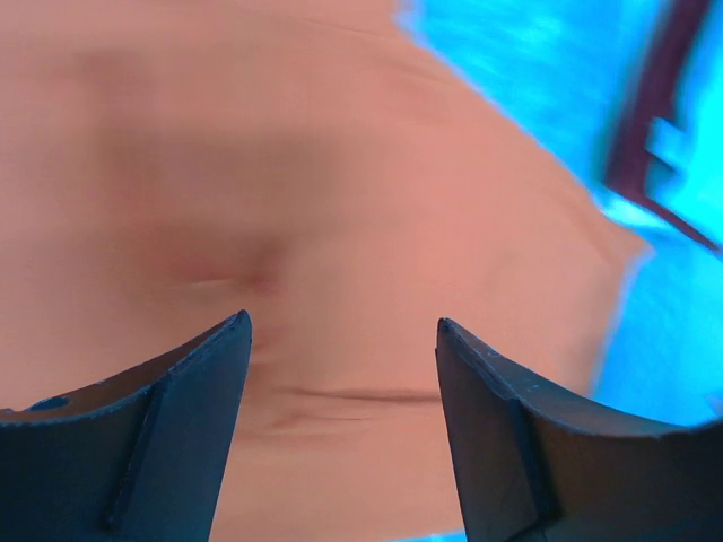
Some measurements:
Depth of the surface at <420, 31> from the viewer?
Around 26.4 cm
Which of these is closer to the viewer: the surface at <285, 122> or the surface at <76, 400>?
The surface at <76, 400>
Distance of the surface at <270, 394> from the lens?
Around 24.7 cm
